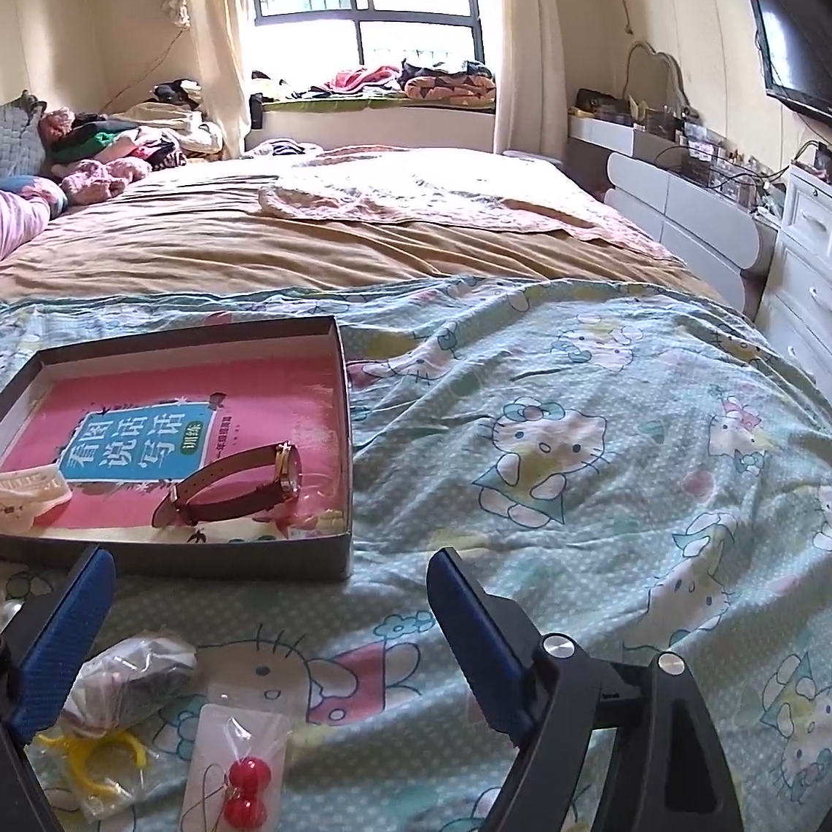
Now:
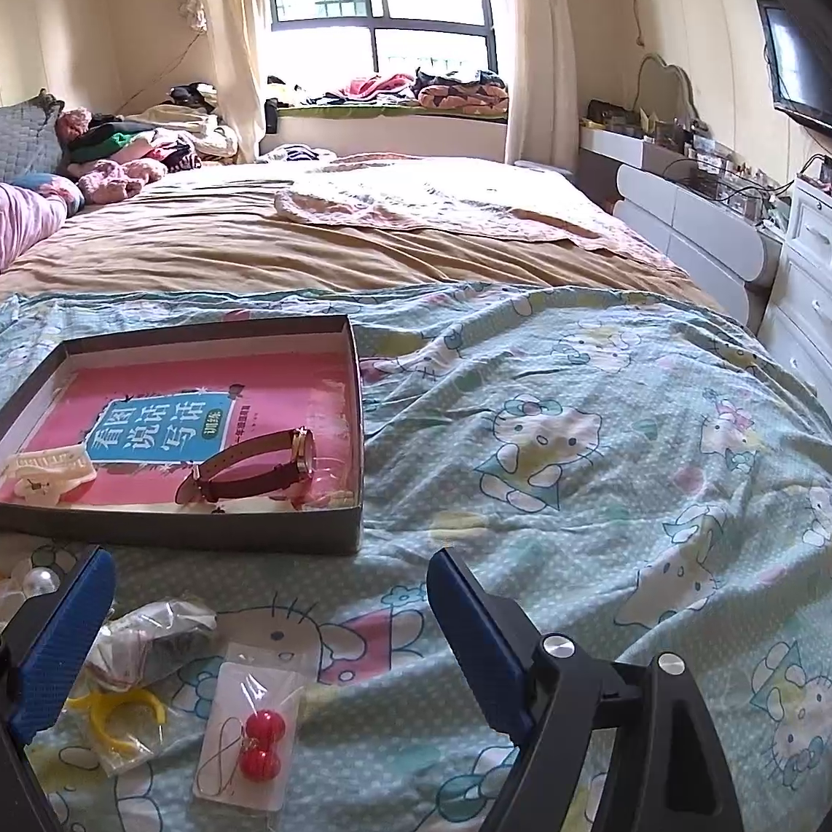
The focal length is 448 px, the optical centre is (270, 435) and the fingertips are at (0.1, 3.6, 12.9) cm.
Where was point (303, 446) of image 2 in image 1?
[287, 464]
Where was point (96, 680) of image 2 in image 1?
[71, 725]
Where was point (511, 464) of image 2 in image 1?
[511, 475]
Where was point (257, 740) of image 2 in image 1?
[241, 789]
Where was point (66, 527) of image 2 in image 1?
[41, 552]
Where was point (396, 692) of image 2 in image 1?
[390, 735]
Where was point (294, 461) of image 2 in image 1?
[278, 480]
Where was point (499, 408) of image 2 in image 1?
[498, 413]
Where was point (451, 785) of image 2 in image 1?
[449, 829]
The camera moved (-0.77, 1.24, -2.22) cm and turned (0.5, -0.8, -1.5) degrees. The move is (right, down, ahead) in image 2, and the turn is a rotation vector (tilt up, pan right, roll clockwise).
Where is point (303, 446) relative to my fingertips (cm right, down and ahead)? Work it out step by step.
Same point in image 1: (287, 464)
Lens distortion: small
With the camera's turn undone = (287, 464) rotated by (-0.5, 0.8, 1.5) degrees = (292, 468)
Parallax in y = 468 - 446 = 22 px
Pixels from centre = 468 - 435 = 33 px
Depth = (focal length * move down - pixels from centre * move ahead) / parallax = (448 * 1.24 - 33 * (-2.22)) / 22 = (555.52 - (-73.26)) / 22 = 628.78 / 22 = 28.6 cm
Right of the camera = (x - centre x) * depth / focal length = (303 - 270) * 28.6 / 448 = 2.1 cm
Down from the camera = (y - centre y) * depth / focal length = (446 - 435) * 28.6 / 448 = 0.7 cm
From the fingertips = (right, down, depth) - fingertips = (2.1, 0.7, 28.6) - (0.1, 3.6, 12.9) = (2.0, -2.9, 15.7) cm
If I closed now, would that point be between the fingertips? no
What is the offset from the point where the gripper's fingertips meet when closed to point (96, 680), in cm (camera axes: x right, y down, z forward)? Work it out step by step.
Same point in image 1: (71, 725)
Lens distortion: too large to triangulate
Estimated depth ≈ 17.0 cm
Right of the camera ≈ -7.9 cm
Down from the camera ≈ 11.1 cm
From the fingertips = (right, down, depth) - fingertips = (-7.9, 11.1, 17.0) - (0.1, 3.6, 12.9) = (-8.0, 7.5, 4.1) cm
If I closed now, would that point be between the fingertips? no
